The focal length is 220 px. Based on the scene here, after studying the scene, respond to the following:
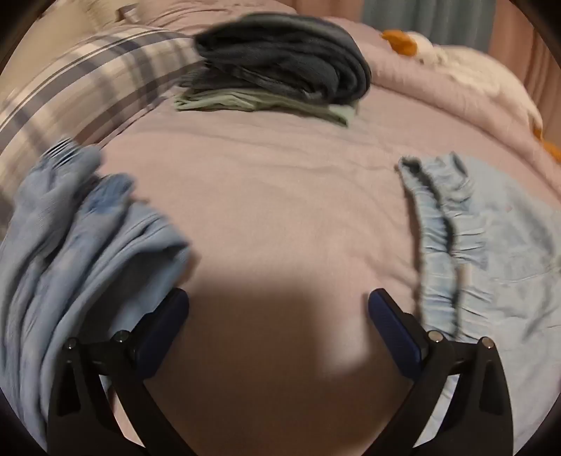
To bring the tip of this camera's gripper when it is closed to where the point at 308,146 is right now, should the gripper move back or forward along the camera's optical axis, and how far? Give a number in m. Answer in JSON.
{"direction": "forward", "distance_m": 0.036}

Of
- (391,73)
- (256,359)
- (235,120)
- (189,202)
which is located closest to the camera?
(256,359)

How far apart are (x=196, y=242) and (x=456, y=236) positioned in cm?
16.1

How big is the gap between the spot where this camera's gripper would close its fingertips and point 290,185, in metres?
0.064

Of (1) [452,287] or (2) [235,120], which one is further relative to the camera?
(2) [235,120]

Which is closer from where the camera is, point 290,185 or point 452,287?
point 452,287

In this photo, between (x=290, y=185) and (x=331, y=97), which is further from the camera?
(x=331, y=97)

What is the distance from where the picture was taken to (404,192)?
0.136 meters

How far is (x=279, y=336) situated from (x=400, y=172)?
14.7 cm

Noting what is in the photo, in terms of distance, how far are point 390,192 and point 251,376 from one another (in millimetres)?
141

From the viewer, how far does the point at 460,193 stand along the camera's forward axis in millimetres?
117

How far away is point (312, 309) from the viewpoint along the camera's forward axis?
97 millimetres

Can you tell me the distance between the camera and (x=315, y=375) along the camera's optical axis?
0.079 metres

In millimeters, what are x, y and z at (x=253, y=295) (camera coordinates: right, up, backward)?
(-14, -33, -102)

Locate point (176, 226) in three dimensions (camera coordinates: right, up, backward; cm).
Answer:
(-6.7, 0.1, -12.6)

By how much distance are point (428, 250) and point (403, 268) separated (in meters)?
0.024

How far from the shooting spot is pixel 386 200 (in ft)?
0.435

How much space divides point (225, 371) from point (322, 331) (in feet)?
0.161

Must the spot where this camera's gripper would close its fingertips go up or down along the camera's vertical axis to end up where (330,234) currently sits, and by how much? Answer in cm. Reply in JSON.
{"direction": "up", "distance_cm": 3.1}

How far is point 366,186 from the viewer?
0.140 m

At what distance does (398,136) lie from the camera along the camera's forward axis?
0.179 metres

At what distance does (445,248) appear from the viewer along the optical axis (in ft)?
0.343

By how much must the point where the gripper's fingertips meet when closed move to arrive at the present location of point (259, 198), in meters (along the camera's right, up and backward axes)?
(-0.014, 0.054, -0.005)

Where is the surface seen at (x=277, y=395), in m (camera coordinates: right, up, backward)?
(-0.002, -0.074, -0.074)

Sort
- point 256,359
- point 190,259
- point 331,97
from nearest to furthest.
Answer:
point 256,359 → point 190,259 → point 331,97

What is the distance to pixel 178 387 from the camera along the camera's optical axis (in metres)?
0.074

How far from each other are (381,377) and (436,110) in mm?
354
